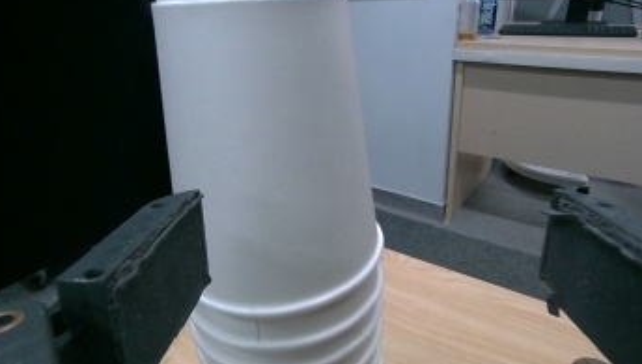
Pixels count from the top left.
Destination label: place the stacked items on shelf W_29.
[request] The point at (178, 75) — depth? Answer in a sentence.
[reply] The estimated depth of the point at (178, 75) from the camera is 0.5 ft.
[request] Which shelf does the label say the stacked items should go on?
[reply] Shelf W_29
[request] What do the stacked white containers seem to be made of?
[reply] They look like they are made of paper.
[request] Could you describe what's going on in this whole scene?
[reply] A stack of plain white cups stands upside down between two dark gripper jaws, above a light wood-look surface. Behind it is an office-like area with a desk holding a keyboard and a few other items, and grey flooring below.
[request] the desk @ (600, 99) further than 9 ft from cam
[reply] no
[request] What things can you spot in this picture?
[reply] I can see stacked white cups, two black gripper jaws, a wood-look tabletop, and a desk with a black keyboard and a dark stand on it.
[request] Camera distance of the point at (387, 109)? Answer in a sentence.
[reply] The depth of the point at (387, 109) is 5.4 ft.
